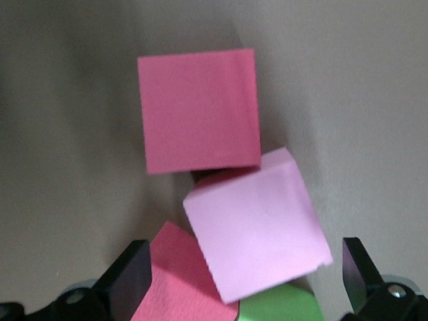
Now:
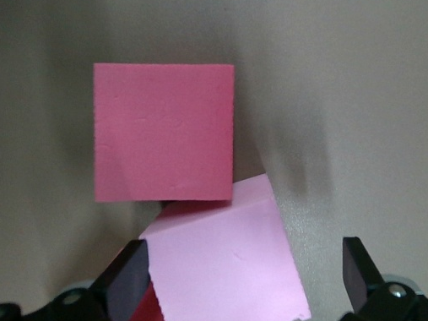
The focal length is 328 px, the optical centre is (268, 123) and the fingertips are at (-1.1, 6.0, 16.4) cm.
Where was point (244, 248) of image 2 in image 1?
[272, 205]
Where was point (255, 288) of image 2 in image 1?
[284, 239]
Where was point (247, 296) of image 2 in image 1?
[278, 246]
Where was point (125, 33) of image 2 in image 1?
[154, 32]
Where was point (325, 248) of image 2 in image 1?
[345, 211]
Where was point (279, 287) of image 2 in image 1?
[304, 237]
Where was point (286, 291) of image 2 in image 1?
[311, 241]
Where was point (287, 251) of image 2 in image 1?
[311, 205]
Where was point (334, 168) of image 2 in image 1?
[347, 139]
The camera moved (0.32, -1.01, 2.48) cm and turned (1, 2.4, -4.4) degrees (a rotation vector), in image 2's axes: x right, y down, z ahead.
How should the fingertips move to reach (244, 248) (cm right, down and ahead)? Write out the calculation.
In image 1: (272, 205)
Lens distortion: small
Without the rotation = (272, 205) rotated by (-1, -2.4, 4.4) degrees = (252, 211)
Disparity in y = 211 − 248 = -37 px
Pixels from centre = 211 − 123 = 88 px
Depth = (focal length × move down − pixels from centre × move ahead) ÷ disparity = (328 × (-1.01) − 88 × 2.48) ÷ (-37) = (-331.28 − 218.24) ÷ (-37) = -549.52 ÷ (-37) = 14.9 cm
Right of the camera = (x − centre x) × depth ÷ focal length = (244 − 268) × 14.9 ÷ 328 = -1.1 cm
Down from the camera = (y − centre y) × depth ÷ focal length = (248 − 123) × 14.9 ÷ 328 = 5.7 cm
From the fingertips = (right, down, depth) − fingertips = (-1.1, 5.7, 14.9) − (-1.1, 6.0, 16.4) = (0.0, -0.3, -1.5) cm
Between the fingers? yes
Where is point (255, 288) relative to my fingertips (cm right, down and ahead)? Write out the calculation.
In image 1: (284, 239)
Lens distortion: small
Without the rotation = (284, 239) rotated by (-1, -2.4, 4.4) degrees = (261, 246)
Disparity in y = 246 − 288 = -42 px
Pixels from centre = 246 − 123 = 123 px
Depth = (focal length × move down − pixels from centre × move ahead) ÷ disparity = (328 × (-1.01) − 123 × 2.48) ÷ (-42) = (-331.28 − 305.04) ÷ (-42) = -636.32 ÷ (-42) = 15.2 cm
Right of the camera = (x − centre x) × depth ÷ focal length = (255 − 268) × 15.2 ÷ 328 = -0.6 cm
Down from the camera = (y − centre y) × depth ÷ focal length = (288 − 123) × 15.2 ÷ 328 = 7.6 cm
From the fingertips = (right, down, depth) − fingertips = (-0.6, 7.6, 15.2) − (-1.1, 6.0, 16.4) = (0.5, 1.6, -1.2) cm
Between the fingers? maybe
